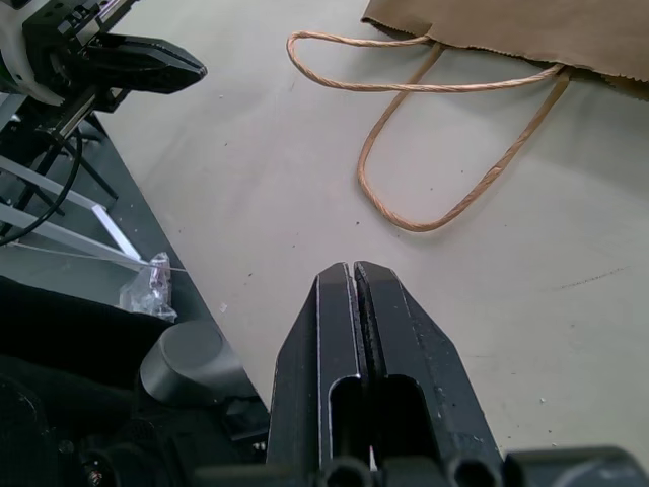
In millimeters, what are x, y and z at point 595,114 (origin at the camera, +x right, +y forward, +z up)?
(108, 154, 51)

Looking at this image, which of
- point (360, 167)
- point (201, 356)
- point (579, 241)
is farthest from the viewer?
point (201, 356)

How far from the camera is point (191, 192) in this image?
0.275 meters

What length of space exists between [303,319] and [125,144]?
349 mm

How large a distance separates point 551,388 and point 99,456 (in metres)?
0.306

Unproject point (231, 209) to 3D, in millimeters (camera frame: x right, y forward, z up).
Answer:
(-54, 245, 21)

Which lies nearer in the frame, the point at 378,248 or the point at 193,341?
the point at 378,248

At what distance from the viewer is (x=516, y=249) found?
148 mm

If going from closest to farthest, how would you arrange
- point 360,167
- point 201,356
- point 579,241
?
point 579,241 < point 360,167 < point 201,356

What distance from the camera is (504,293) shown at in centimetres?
14.5

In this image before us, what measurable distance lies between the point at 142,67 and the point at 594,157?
0.779 feet

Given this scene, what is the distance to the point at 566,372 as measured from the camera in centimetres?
12.6

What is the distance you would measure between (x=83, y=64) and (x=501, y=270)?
25.6 centimetres

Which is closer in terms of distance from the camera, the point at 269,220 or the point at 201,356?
the point at 269,220

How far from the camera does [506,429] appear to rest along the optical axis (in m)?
0.128

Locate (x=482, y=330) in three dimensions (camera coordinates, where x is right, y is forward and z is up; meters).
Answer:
(0.059, 0.144, -0.031)

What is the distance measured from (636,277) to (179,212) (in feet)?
0.811

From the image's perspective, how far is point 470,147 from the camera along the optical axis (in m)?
0.175

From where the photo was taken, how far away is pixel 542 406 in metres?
0.126

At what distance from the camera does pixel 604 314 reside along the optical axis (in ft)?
0.418

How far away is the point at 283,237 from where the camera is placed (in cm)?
21.3

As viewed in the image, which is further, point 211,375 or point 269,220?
point 211,375

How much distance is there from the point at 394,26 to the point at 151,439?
360 mm
